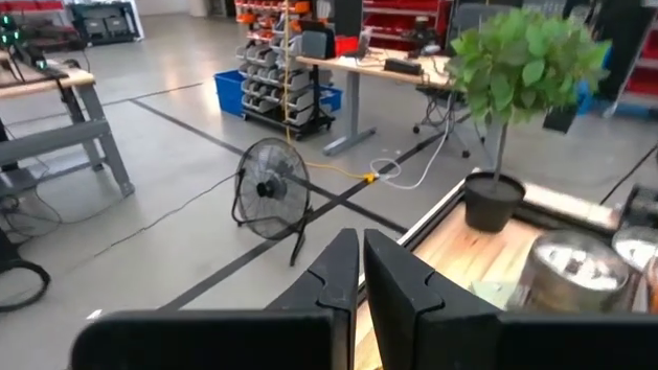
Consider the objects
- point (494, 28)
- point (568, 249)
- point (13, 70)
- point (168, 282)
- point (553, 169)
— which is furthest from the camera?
point (553, 169)

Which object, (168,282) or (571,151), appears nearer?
(168,282)

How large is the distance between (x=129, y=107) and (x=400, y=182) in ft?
11.522

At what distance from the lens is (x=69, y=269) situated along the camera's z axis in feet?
6.026

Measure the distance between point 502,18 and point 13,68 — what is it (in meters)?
2.794

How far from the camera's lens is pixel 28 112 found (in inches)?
143.04

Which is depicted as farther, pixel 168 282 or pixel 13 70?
pixel 13 70

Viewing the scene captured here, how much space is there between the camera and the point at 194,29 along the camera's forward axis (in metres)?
6.821

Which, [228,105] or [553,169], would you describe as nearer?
[553,169]

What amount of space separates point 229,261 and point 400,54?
2061 millimetres

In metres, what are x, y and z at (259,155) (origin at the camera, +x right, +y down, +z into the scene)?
(-0.396, -0.171, 1.951)

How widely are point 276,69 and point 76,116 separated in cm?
170.0

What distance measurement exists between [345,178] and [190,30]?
5.798m

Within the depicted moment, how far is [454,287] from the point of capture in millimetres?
66

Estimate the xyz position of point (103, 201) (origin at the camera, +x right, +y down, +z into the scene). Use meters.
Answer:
(-1.624, 0.117, 2.423)

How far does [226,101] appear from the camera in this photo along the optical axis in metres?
4.075

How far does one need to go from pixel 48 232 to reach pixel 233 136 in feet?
5.622

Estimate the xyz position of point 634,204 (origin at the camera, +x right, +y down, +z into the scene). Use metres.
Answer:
(0.450, 0.029, 0.490)

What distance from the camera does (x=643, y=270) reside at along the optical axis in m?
0.304

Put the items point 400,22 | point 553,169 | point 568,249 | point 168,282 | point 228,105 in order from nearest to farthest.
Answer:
point 568,249 → point 168,282 → point 553,169 → point 228,105 → point 400,22

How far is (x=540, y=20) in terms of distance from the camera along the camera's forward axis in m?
0.537

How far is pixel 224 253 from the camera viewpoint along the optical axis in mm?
1944

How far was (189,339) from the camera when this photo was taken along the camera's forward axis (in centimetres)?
3.5
